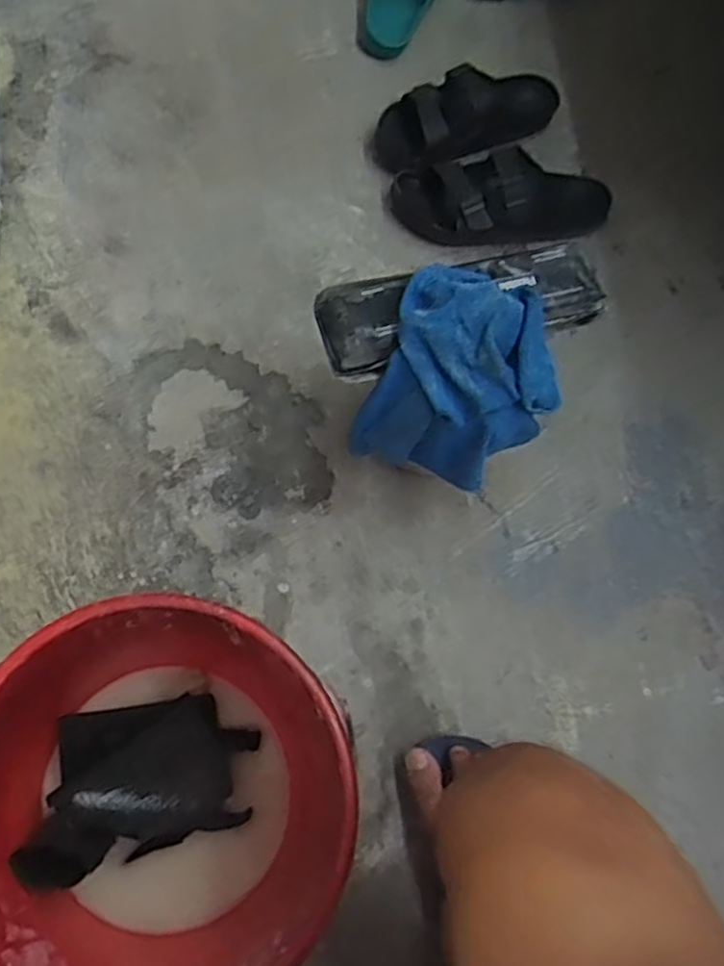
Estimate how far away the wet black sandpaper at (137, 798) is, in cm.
59.4
